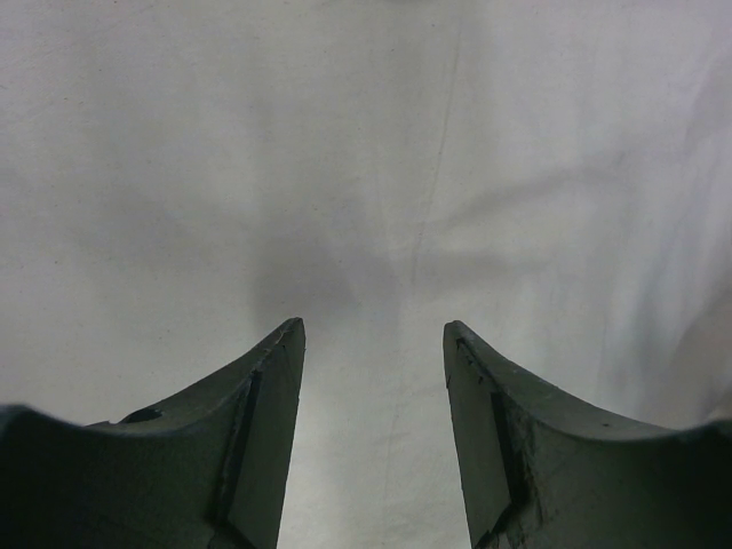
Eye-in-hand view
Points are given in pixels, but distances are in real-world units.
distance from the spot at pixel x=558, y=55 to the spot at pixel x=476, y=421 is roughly 192 millimeters
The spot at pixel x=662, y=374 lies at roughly 288 millimeters from the camera.
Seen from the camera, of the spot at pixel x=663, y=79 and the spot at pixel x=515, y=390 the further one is the spot at pixel x=663, y=79.
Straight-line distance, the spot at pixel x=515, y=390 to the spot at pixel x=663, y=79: 239 millimeters.
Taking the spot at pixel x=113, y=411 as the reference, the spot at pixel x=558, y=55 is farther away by 40 millimeters.
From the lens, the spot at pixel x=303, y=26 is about 173 millimeters away.
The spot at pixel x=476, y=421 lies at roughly 101 millimeters from the camera.
